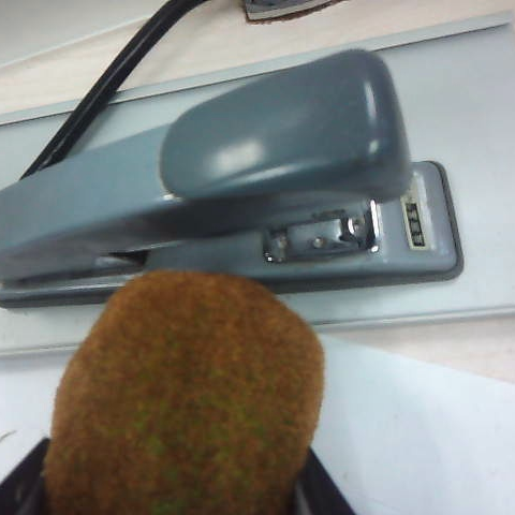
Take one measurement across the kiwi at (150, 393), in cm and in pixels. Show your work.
Physical span ≈ 4.9 cm
Edge pixels: (57, 393), (321, 393)
Apparent span = 321 - 57 = 264 px
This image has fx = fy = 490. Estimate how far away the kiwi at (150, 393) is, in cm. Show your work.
Distance from the camera = focal length * physical span / apparent span = 490 * 4.9 / 264 = 9.1 cm
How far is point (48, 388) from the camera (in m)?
0.147
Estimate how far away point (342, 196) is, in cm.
9.4
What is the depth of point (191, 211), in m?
0.101
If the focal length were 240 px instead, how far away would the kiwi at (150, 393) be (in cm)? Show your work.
Distance from the camera = focal length * physical span / apparent span = 240 * 4.9 / 264 = 4.5 cm
